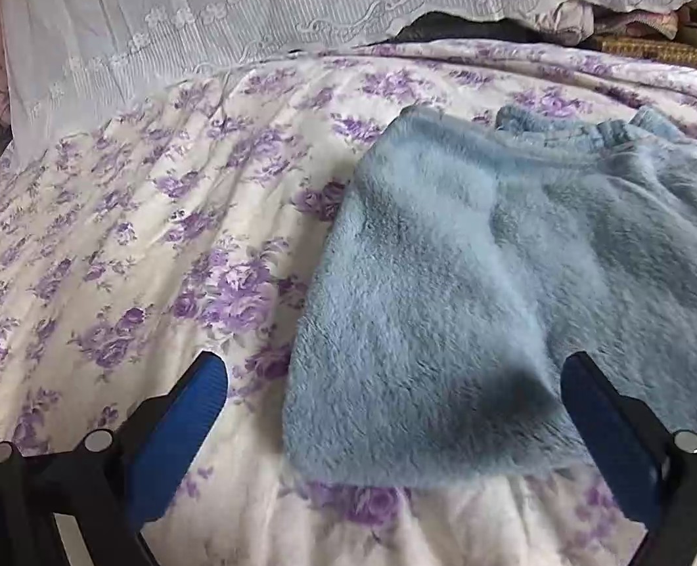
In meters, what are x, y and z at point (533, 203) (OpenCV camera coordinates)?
(0.093, -0.039, 0.186)

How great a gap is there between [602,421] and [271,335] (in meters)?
0.14

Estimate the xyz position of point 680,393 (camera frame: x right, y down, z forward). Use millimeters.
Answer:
(118, 44, 106)

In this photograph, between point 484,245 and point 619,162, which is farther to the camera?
point 619,162

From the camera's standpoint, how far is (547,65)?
335mm

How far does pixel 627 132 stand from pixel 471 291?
7.30 inches

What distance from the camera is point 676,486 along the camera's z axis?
0.176 feet

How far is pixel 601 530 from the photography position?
0.10m

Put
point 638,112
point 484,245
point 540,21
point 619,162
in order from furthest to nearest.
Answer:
point 540,21
point 638,112
point 619,162
point 484,245

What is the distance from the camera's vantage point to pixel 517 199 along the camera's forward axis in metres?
0.19

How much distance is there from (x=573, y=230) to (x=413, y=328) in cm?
9.0

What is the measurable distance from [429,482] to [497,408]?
36mm

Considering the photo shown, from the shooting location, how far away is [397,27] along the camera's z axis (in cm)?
52.6

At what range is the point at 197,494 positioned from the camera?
5.03 inches

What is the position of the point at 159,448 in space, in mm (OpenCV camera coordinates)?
(-42, 37, 77)

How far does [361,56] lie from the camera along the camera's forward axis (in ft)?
1.52

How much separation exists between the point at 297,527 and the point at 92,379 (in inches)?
5.07

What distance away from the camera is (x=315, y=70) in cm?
43.1

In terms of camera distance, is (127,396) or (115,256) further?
(115,256)

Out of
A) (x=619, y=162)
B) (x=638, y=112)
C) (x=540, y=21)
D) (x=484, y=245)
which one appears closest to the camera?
(x=484, y=245)

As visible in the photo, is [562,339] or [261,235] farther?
[261,235]

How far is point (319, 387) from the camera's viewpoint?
0.14 metres

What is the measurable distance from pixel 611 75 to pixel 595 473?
37.3cm
